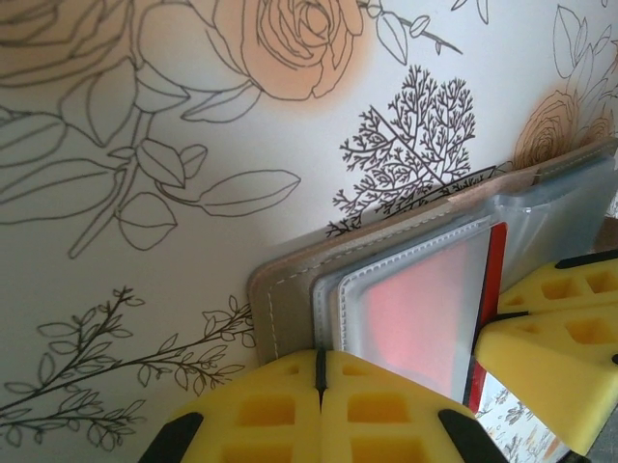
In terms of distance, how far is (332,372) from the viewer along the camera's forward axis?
7.7 cm

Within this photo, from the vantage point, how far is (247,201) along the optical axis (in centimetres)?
7.0

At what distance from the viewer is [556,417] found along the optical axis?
0.358 feet

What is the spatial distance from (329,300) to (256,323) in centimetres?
1.7

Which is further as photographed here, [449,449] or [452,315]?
[452,315]

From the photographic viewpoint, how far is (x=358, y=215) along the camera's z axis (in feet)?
0.29

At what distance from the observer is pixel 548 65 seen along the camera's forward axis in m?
0.11

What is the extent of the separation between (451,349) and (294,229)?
0.08m

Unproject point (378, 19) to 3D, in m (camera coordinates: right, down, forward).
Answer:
(0.013, -0.041, 0.072)

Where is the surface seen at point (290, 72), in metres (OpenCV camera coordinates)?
(-0.004, -0.028, 0.066)

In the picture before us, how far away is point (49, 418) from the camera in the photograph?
0.209 feet

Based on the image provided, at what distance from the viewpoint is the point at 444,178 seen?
0.336ft

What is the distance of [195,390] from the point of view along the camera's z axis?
0.262 ft

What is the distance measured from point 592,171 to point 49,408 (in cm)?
17.6

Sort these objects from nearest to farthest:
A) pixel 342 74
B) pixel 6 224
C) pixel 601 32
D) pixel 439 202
pixel 6 224, pixel 342 74, pixel 439 202, pixel 601 32

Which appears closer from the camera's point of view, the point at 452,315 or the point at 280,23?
the point at 280,23

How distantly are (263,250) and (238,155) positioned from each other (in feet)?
0.07

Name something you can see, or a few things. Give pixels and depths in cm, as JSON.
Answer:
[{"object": "card holder", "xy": [280, 309], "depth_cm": 8.1}]
